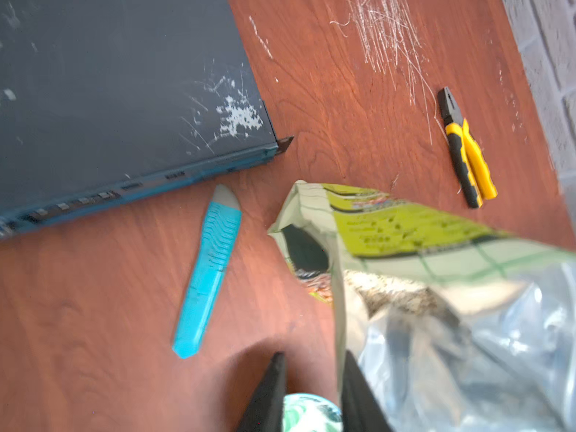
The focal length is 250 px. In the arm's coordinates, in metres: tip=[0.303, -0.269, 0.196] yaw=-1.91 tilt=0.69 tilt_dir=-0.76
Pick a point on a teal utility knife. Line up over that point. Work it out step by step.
Teal utility knife: at (223, 219)
Spot straight below the gripper: (260, 295)
Error right in the image: about -0.040 m
Error up in the image: about 0.073 m
Image right, in the arm's axes = (cos(yaw), sin(yaw)) = (cos(-1.91), sin(-1.91)) = (-0.333, -0.943)
Image up, in the arm's axes = (-sin(yaw), cos(yaw)) = (0.943, -0.333)
Move = error right * image right + error up * image up = -0.040 * (-0.333, -0.943) + 0.073 * (0.943, -0.333) = (0.082, 0.013) m
Target = tip + move = (0.303, -0.269) + (0.082, 0.013) = (0.385, -0.256) m
Distance to move = sqrt(0.082^2 + 0.013^2) = 0.083 m
Lined up to begin with (within 0.02 m)? 0.083 >= 0.02, so no
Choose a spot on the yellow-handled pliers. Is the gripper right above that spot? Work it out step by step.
Yellow-handled pliers: at (472, 170)
Spot straight below the gripper: (260, 295)
Error right in the image: about 0.321 m
Error up in the image: about 0.164 m
Image right, in the arm's axes = (cos(yaw), sin(yaw)) = (cos(-1.91), sin(-1.91)) = (-0.333, -0.943)
Image up, in the arm's axes = (-sin(yaw), cos(yaw)) = (0.943, -0.333)
Move = error right * image right + error up * image up = 0.321 * (-0.333, -0.943) + 0.164 * (0.943, -0.333) = (0.048, -0.357) m
Target = tip + move = (0.303, -0.269) + (0.048, -0.357) = (0.351, -0.626) m
Distance to move = sqrt(0.048^2 + (-0.357)^2) = 0.360 m
Lined up (within 0.02 m)? 0.360 >= 0.02, so no
